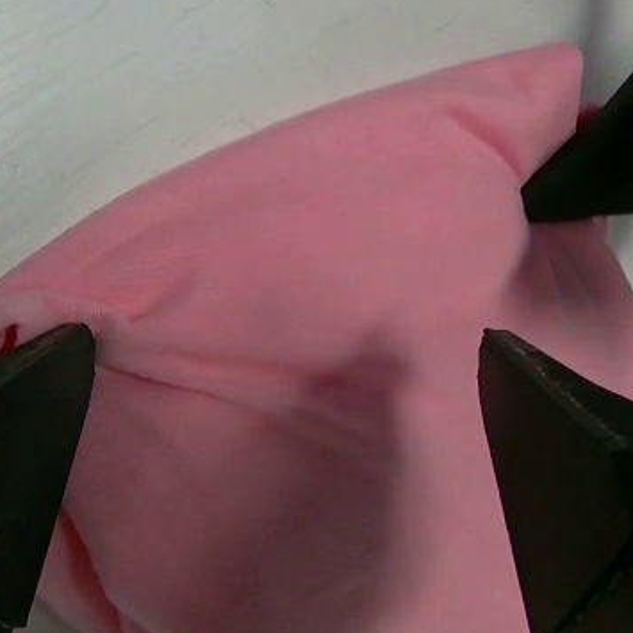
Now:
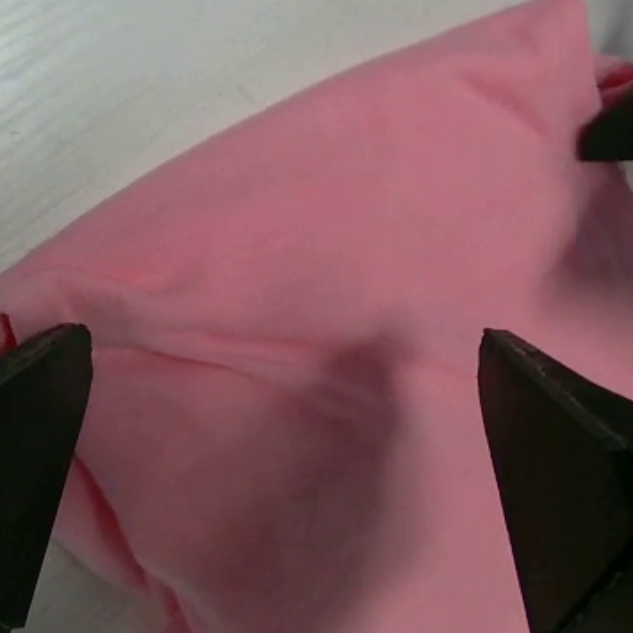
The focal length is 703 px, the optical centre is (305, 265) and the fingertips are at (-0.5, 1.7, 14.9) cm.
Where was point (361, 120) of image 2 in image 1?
[355, 146]
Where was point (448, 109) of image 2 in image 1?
[444, 139]
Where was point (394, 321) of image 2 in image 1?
[382, 345]
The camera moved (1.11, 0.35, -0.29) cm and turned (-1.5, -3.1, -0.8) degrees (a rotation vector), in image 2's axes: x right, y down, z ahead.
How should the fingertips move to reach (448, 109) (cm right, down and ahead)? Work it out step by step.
Match in image 1: (444, 139)
Lens distortion: small
Corrected for the turn = (444, 139) rotated by (1.5, 3.1, 0.8) degrees = (487, 120)
Disparity in x = 487 − 448 = 39 px
Pixels from centre = 487 − 305 = 182 px
Depth = (focal length × move right − pixels from centre × move ahead) ÷ disparity = (703 × 1.11 − 182 × (-0.29)) ÷ 39 = (780.33 − (-52.78)) ÷ 39 = 833.11 ÷ 39 = 21.4 cm
Right of the camera = (x − centre x) × depth ÷ focal length = (448 − 305) × 21.4 ÷ 703 = 4.4 cm
Down from the camera = (y − centre y) × depth ÷ focal length = (109 − 265) × 21.4 ÷ 703 = -4.7 cm
Offset = (right, down, depth) − fingertips = (4.4, -4.7, 21.4) − (-0.5, 1.7, 14.9) = (4.9, -6.4, 6.5) cm
Between the fingers? no
